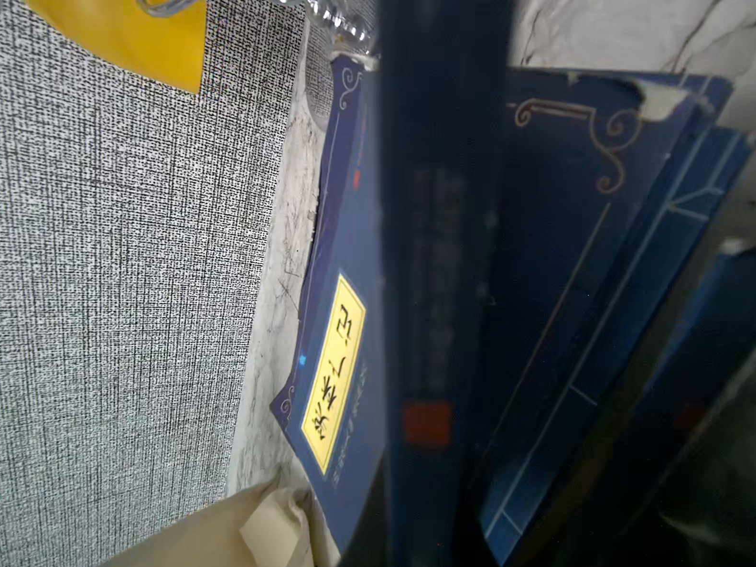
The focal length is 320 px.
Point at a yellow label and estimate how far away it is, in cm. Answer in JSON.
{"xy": [325, 407], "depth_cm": 15.2}
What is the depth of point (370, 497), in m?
0.073
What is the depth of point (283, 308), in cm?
38.4
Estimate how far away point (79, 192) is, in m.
0.369
